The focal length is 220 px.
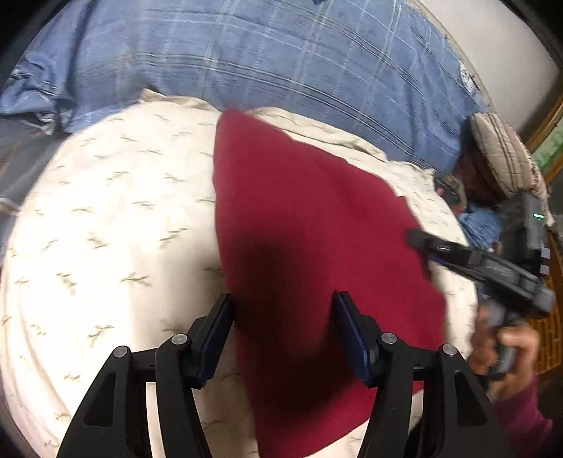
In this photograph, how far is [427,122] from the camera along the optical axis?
354mm

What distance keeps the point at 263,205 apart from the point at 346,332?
8.7 cm

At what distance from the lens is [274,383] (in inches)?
3.76

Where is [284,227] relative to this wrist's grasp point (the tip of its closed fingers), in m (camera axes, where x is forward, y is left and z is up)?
(0.000, 0.000, 0.041)

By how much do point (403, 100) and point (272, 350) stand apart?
456 mm

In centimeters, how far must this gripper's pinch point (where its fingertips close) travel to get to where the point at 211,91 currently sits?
27.7

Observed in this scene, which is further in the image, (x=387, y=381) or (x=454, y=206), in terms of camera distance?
(x=454, y=206)

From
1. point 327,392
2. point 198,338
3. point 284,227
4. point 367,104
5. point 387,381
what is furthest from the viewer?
point 367,104

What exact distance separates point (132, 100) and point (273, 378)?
349mm

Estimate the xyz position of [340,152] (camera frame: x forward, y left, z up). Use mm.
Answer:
(342, -95, 144)

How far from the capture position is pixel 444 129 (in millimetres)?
378

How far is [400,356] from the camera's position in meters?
0.061

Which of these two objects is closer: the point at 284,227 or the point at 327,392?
the point at 327,392

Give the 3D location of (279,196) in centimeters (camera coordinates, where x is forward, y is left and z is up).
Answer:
(14.2, 0.3, 2.7)

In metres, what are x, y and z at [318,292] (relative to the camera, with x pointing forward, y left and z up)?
(0.116, -0.019, -0.030)

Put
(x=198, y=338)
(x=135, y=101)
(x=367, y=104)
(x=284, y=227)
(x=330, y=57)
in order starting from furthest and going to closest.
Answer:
(x=367, y=104)
(x=330, y=57)
(x=135, y=101)
(x=284, y=227)
(x=198, y=338)

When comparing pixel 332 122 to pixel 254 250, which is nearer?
pixel 254 250

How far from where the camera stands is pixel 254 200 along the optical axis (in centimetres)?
13.4

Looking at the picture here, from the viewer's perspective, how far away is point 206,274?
0.419 feet

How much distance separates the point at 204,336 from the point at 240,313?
3.7 cm

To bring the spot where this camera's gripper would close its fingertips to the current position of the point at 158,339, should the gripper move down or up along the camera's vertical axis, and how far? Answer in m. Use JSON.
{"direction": "down", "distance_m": 0.021}

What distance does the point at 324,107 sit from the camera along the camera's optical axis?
11.84 inches

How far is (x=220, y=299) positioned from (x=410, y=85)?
0.472 m

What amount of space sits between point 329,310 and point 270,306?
32mm

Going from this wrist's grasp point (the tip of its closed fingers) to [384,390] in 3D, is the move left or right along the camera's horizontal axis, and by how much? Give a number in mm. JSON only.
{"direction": "right", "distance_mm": 31}

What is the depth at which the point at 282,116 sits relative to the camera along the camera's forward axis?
0.960 ft

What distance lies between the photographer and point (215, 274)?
0.130 metres
